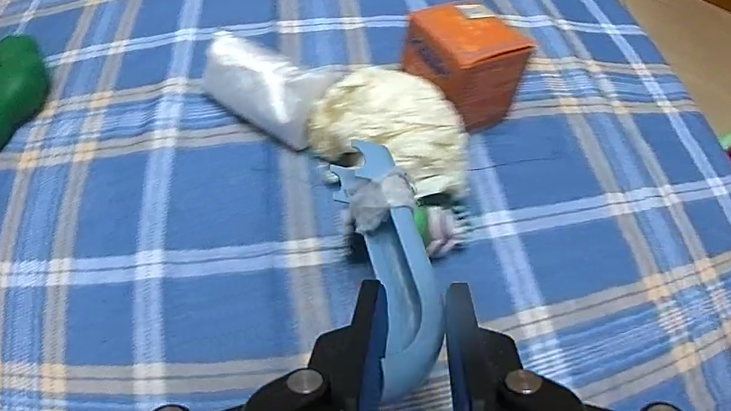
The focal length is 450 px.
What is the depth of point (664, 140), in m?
0.252
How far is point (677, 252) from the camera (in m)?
0.204
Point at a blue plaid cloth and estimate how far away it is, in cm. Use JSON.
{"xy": [140, 255], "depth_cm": 16.2}
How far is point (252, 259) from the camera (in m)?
0.171
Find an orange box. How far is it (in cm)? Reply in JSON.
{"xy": [456, 44], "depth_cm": 18.9}
